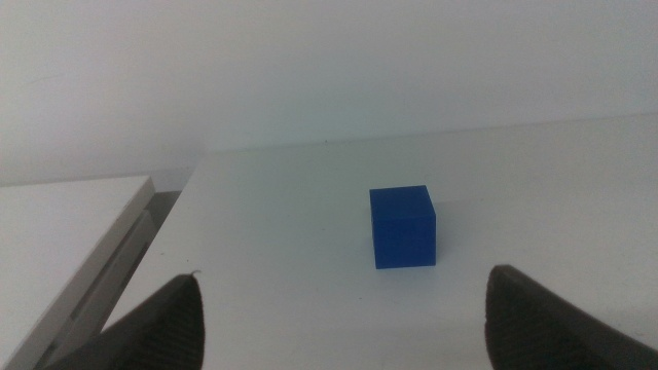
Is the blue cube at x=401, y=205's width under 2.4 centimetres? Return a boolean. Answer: False
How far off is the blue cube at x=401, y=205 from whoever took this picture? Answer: It's 0.384 metres away.
